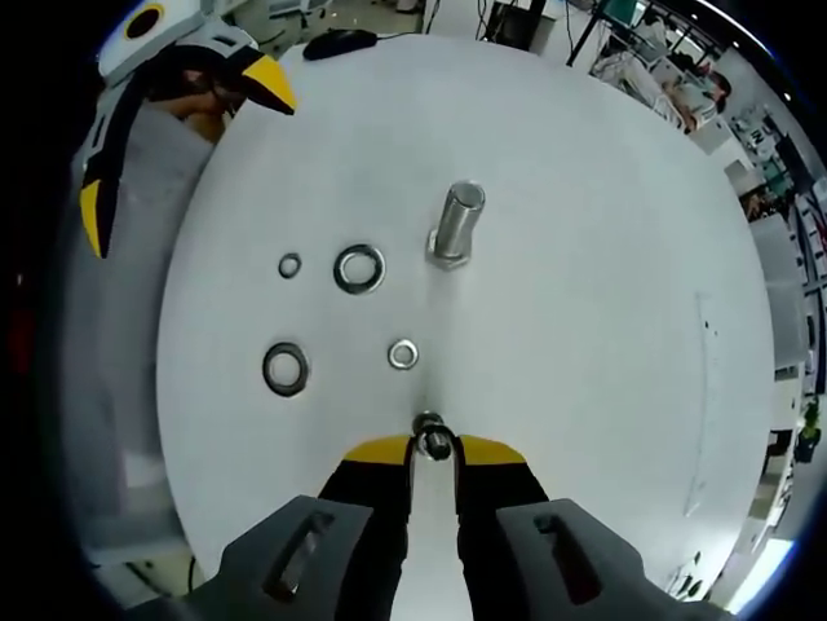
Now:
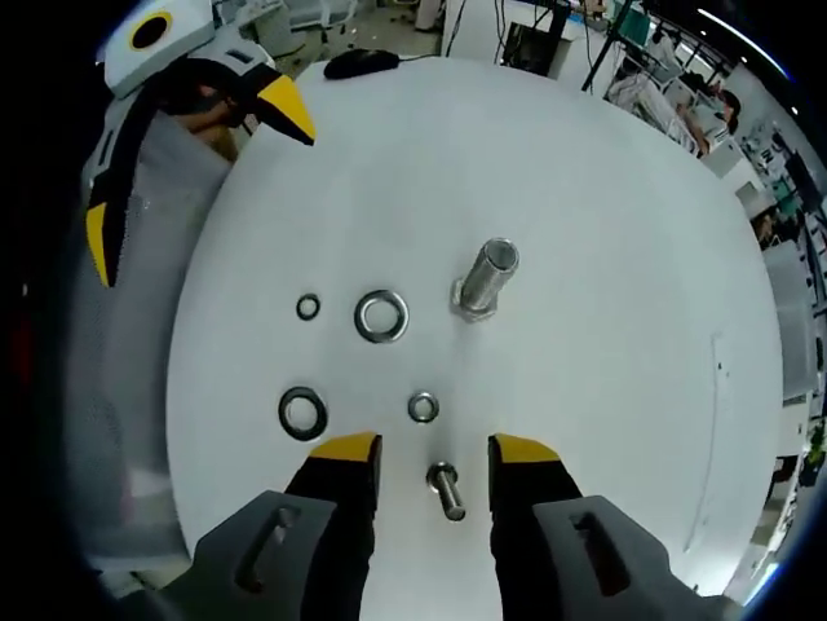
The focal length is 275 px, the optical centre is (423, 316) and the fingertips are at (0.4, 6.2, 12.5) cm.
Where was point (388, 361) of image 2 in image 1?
[366, 311]
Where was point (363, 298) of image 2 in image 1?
[342, 253]
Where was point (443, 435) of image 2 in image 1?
[424, 382]
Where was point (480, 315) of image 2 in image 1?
[454, 261]
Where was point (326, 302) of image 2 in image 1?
[306, 259]
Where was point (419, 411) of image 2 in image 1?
[399, 358]
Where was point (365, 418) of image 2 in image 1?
[347, 370]
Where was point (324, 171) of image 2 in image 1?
[304, 140]
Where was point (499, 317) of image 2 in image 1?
[474, 266]
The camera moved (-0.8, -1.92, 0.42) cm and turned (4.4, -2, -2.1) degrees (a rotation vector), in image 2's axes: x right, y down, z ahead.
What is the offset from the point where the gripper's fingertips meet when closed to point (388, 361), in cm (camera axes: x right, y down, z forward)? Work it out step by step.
Match in image 1: (366, 311)
Lens distortion: small
With the camera's turn undone = (366, 311) rotated by (-4.4, 2, 2.1) degrees = (376, 330)
Disparity in y = 330 - 361 = -31 px
Pixels from centre = 330 - 316 = 14 px
Depth = (focal length · move down - pixels from centre · move ahead) / disparity = (275 · (-1.92) - 14 · 0.42) / (-31) = (-528 - 5.88) / (-31) = -533.88 / (-31) = 17.2 cm
Right of the camera = (x - centre x) · depth / focal length = (388 - 423) · 17.2 / 275 = -2.2 cm
Down from the camera = (y - centre y) · depth / focal length = (361 - 316) · 17.2 / 275 = 2.8 cm
From the fingertips = (right, down, depth) - fingertips = (-2.2, 2.8, 17.2) - (0.4, 6.2, 12.5) = (-2.6, -3.4, 4.7) cm
Would the fingertips close on that exact spot? no
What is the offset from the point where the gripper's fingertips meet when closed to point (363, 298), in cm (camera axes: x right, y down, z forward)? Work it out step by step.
Match in image 1: (342, 253)
Lens distortion: too large to triangulate
Depth ≈ 17.8 cm
Right of the camera = (x - centre x) · depth / focal length = (363 - 423) · 17.8 / 275 = -3.9 cm
Down from the camera = (y - centre y) · depth / focal length = (298 - 316) · 17.8 / 275 = -1.2 cm
From the fingertips = (right, down, depth) - fingertips = (-3.9, -1.2, 17.8) - (0.4, 6.2, 12.5) = (-4.3, -7.4, 5.3) cm
Would the fingertips close on that exact spot? no
